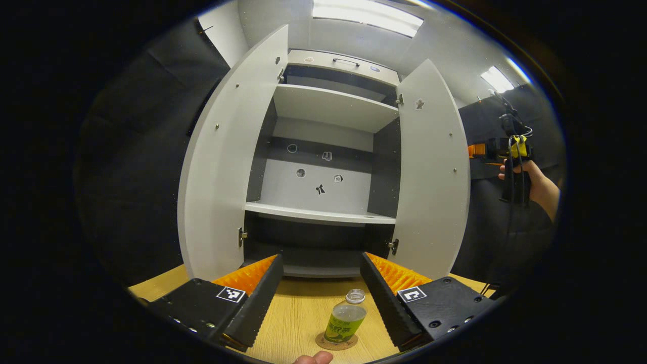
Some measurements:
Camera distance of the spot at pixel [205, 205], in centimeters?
Approximately 18.6 centimeters.
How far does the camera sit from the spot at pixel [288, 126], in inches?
27.0 inches.
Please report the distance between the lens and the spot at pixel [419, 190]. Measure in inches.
15.2 inches from the camera.
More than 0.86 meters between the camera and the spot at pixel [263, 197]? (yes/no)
no
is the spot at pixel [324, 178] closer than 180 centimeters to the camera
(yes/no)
yes
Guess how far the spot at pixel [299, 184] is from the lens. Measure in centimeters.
About 68.9 centimeters.
